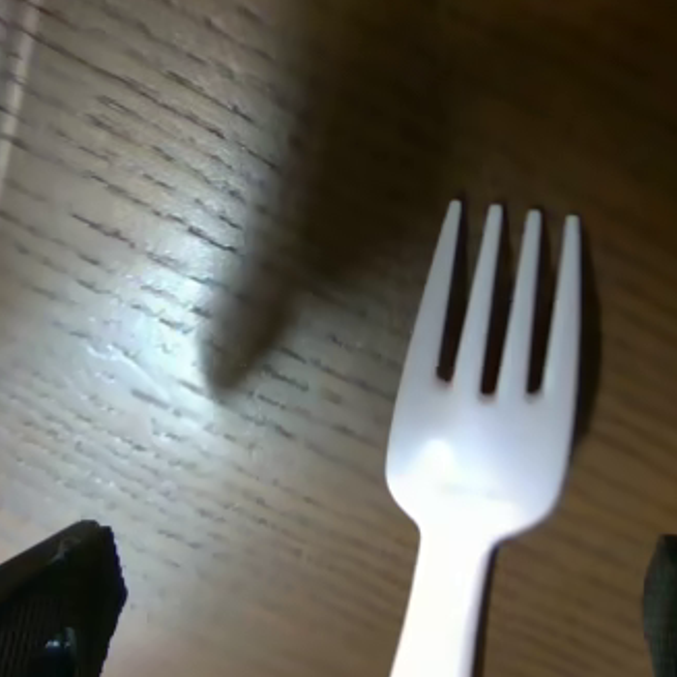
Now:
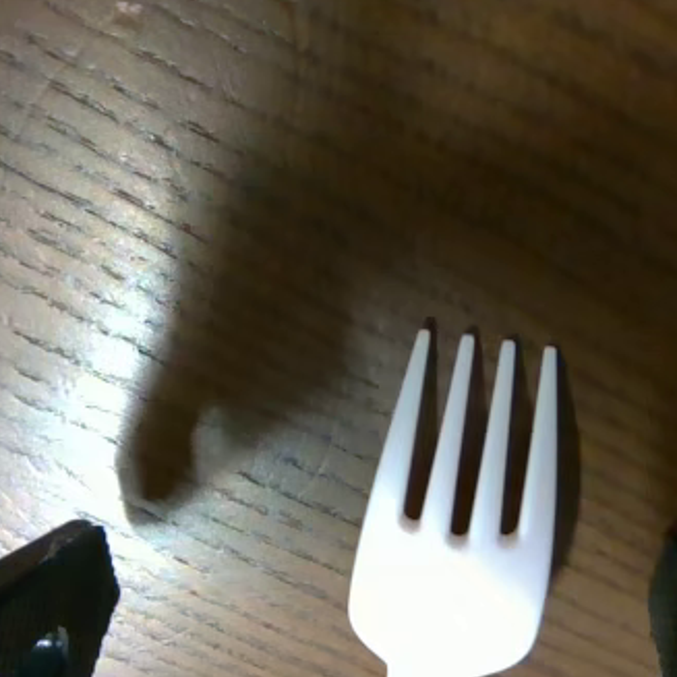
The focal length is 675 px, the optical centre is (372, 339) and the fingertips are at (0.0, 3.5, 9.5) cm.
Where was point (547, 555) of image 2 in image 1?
[569, 421]
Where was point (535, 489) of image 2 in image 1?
[557, 353]
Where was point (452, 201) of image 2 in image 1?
[481, 74]
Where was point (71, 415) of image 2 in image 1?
[126, 296]
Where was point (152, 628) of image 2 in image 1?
[202, 504]
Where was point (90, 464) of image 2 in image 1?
[142, 344]
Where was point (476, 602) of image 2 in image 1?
[502, 468]
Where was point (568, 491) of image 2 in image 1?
[590, 357]
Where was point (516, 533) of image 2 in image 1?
[541, 390]
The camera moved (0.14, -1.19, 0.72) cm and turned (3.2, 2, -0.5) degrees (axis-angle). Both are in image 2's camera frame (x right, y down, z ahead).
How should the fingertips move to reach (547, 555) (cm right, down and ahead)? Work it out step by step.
Match in image 1: (569, 421)
Lens distortion: small
Without the rotation = (569, 421) rotated by (-3.2, -2, 0.5) degrees = (544, 460)
Parallax in y = 460 - 555 = -95 px
Pixels from centre = 460 - 339 = 121 px
Depth = (focal length · move down - pixels from centre · move ahead) / parallax = (675 · (-1.19) - 121 · 0.72) / (-95) = (-803.25 - 87.12) / (-95) = -890.37 / (-95) = 9.4 cm
Right of the camera = (x - centre x) · depth / focal length = (547 - 372) · 9.4 / 675 = 2.4 cm
Down from the camera = (y - centre y) · depth / focal length = (555 - 339) · 9.4 / 675 = 3.0 cm
Offset = (right, down, depth) - fingertips = (2.4, 3.0, 9.4) - (0.0, 3.5, 9.5) = (2.4, -0.5, -0.1) cm
Would the fingertips close on that exact spot? maybe
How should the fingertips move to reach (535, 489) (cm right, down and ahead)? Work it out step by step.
Match in image 1: (557, 353)
Lens distortion: small
Without the rotation = (557, 353) rotated by (-3.2, -2, 0.5) degrees = (532, 392)
Parallax in y = 392 - 489 = -97 px
Pixels from centre = 392 - 339 = 53 px
Depth = (focal length · move down - pixels from centre · move ahead) / parallax = (675 · (-1.19) - 53 · 0.72) / (-97) = (-803.25 - 38.16) / (-97) = -841.41 / (-97) = 8.7 cm
Right of the camera = (x - centre x) · depth / focal length = (535 - 372) · 8.7 / 675 = 2.1 cm
Down from the camera = (y - centre y) · depth / focal length = (489 - 339) · 8.7 / 675 = 1.9 cm
Offset = (right, down, depth) - fingertips = (2.1, 1.9, 8.7) - (0.0, 3.5, 9.5) = (2.1, -1.6, -0.8) cm
Would the fingertips close on that exact spot? maybe
